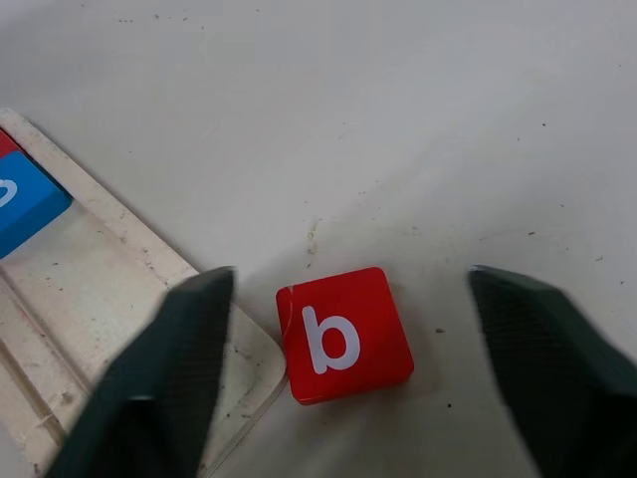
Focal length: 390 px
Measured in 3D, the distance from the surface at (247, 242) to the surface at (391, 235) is 2 inches.
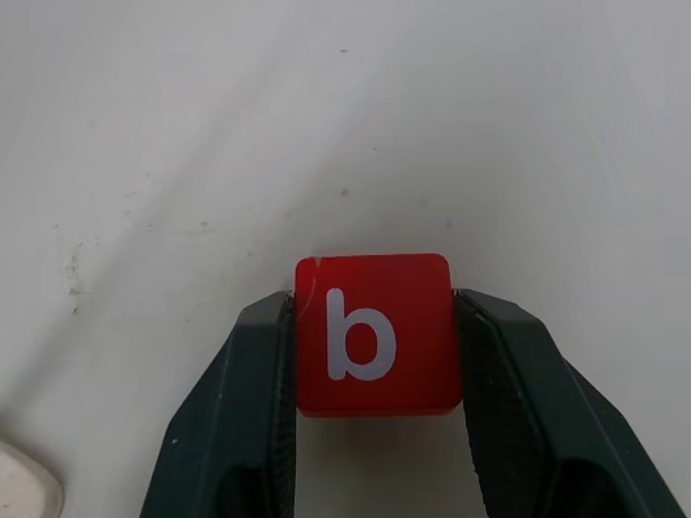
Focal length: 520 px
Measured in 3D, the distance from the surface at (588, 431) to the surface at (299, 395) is 2 inches.
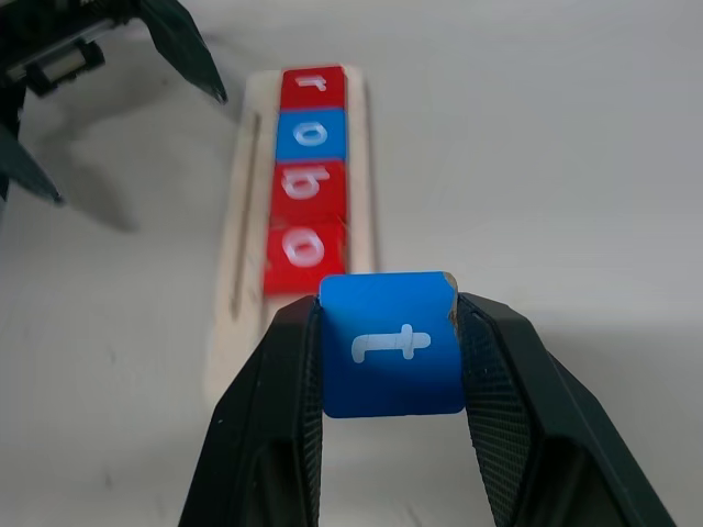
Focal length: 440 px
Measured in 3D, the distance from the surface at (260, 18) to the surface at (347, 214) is 6 inches.
